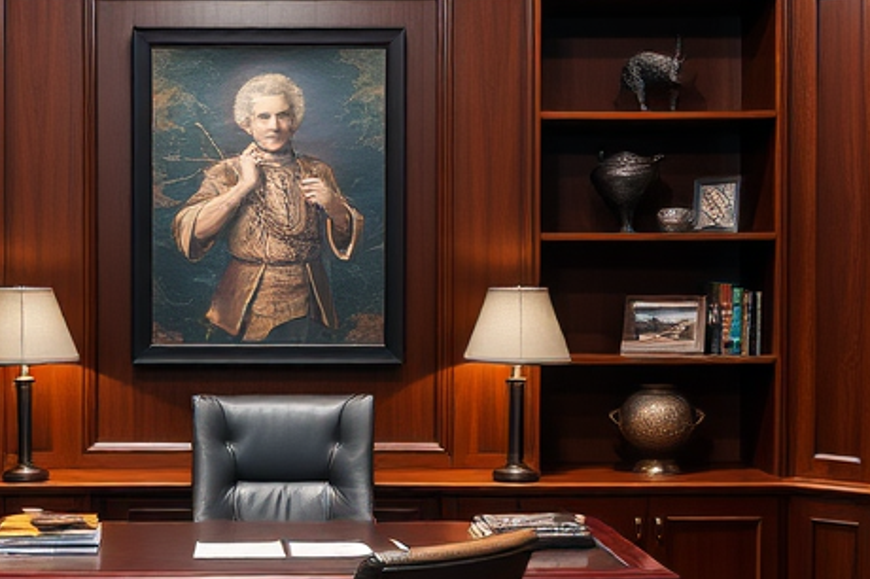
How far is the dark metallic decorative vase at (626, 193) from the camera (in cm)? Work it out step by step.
Endpoints: (658, 155), (623, 231)
Actual size ≈ 27.6 cm
Size in the image = √((658 − 623)² + (231 − 155)²) = 84 px
Focal length ≈ 1610 px
Depth = focal length × actual size ÷ size in the image = 1610 × 27.6 ÷ 84 = 529.0 cm
